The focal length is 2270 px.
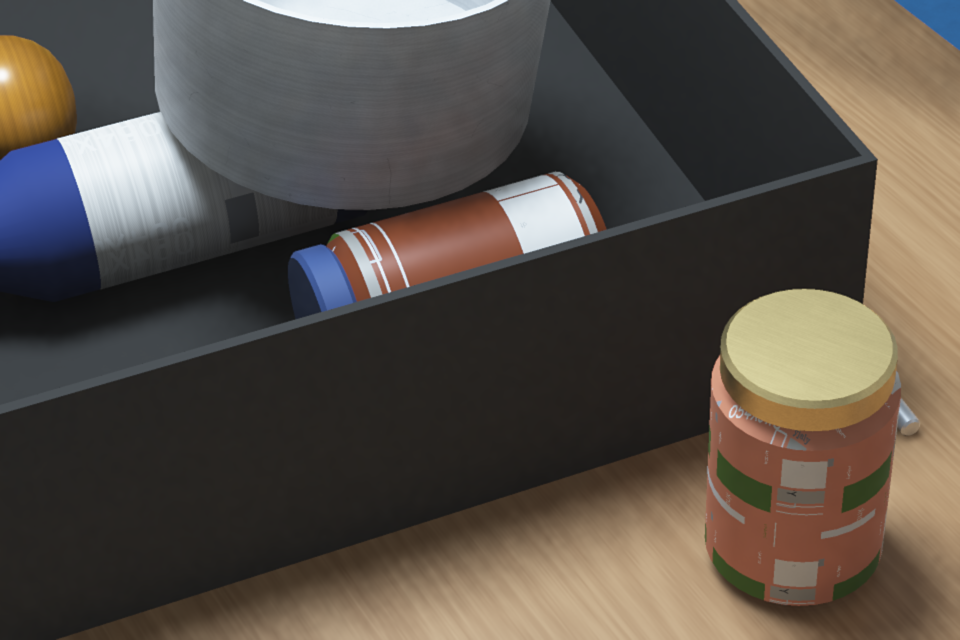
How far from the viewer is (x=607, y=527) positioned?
0.90 meters

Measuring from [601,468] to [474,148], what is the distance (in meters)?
0.14

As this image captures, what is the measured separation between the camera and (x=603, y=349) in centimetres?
88.1

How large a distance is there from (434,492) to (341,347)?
9.5 cm

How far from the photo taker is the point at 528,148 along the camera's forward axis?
3.536ft

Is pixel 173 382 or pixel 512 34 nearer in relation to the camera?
pixel 173 382

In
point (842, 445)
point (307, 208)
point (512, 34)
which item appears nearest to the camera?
point (842, 445)

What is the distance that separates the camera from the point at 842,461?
807 mm

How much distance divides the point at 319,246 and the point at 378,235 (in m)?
0.03

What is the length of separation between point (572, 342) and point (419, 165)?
0.11 m

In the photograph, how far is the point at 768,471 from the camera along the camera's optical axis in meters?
0.81

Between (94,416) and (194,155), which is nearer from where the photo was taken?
(94,416)

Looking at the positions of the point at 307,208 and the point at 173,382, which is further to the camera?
the point at 307,208

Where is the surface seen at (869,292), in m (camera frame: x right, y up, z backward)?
(0.171, 0.012, -0.997)

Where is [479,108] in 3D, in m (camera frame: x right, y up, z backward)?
(0.000, 0.086, -0.929)

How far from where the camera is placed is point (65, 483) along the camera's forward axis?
817 mm

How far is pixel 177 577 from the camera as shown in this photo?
0.87 m

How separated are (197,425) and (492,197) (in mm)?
182

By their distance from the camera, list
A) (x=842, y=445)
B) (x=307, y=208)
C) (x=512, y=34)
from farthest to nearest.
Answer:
(x=307, y=208), (x=512, y=34), (x=842, y=445)

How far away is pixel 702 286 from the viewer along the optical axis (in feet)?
2.89

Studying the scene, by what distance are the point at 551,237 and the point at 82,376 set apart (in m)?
0.21

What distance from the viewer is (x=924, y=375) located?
0.96 m

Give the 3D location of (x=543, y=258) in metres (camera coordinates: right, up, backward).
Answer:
(0.023, 0.023, -0.838)
